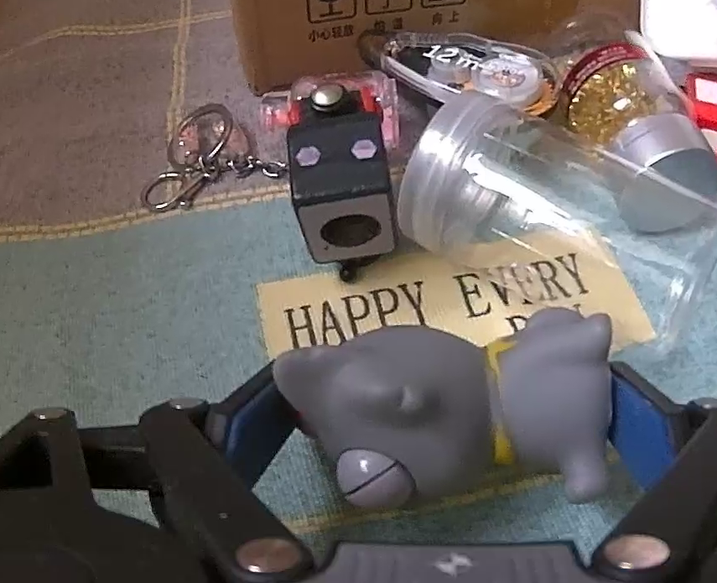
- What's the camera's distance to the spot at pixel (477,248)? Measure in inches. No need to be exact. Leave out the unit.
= 7
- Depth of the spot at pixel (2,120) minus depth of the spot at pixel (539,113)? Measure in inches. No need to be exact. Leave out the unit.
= 2
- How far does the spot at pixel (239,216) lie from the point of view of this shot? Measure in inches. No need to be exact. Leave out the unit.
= 9
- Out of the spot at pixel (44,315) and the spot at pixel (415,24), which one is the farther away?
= spot at pixel (415,24)
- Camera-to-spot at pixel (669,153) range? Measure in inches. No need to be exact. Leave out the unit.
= 7
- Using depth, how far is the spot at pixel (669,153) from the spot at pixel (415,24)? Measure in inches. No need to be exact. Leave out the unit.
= 5
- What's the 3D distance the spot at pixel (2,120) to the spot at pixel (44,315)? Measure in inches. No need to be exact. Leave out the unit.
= 5
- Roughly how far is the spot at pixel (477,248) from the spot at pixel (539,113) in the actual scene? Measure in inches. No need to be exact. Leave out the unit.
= 2
